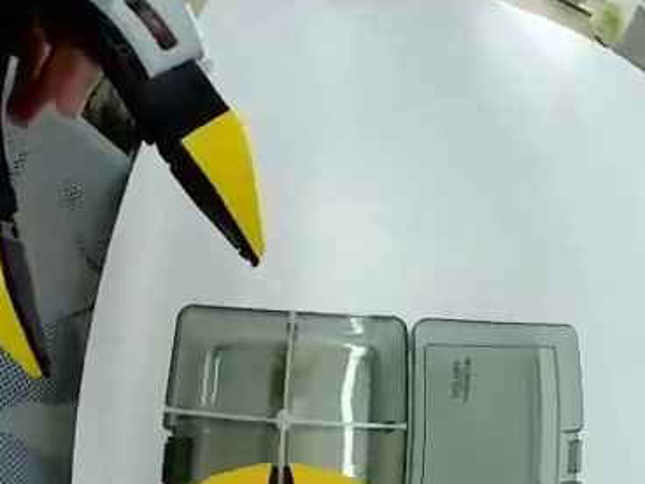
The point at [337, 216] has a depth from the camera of 10.4 inches.
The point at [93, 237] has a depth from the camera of 9.8 inches.
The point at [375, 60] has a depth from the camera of 14.5 inches.
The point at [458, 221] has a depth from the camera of 10.7 inches.
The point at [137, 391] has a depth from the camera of 7.6 inches.
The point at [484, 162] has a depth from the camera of 12.1 inches.
